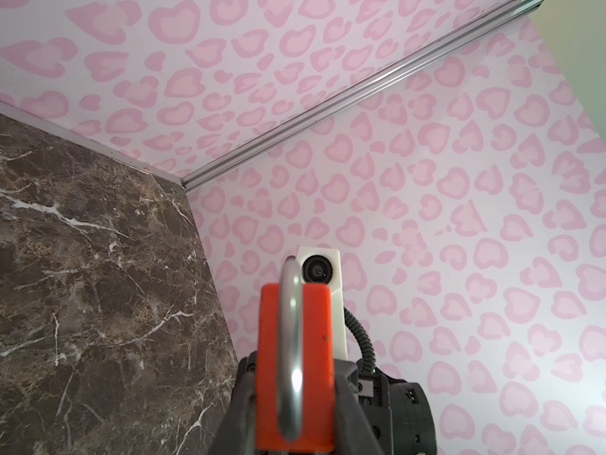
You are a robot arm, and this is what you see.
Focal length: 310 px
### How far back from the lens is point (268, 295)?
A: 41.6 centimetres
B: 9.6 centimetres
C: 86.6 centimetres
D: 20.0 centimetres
B

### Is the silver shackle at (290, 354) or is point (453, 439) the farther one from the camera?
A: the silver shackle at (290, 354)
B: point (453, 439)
B

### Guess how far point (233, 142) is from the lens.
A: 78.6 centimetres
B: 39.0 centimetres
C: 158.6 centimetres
A

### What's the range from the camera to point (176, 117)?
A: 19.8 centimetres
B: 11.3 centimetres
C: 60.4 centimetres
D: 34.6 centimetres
C

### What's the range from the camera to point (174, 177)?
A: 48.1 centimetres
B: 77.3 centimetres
B

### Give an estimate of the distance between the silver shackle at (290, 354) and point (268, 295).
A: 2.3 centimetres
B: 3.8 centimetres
A

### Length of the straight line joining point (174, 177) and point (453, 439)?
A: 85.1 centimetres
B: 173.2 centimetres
A

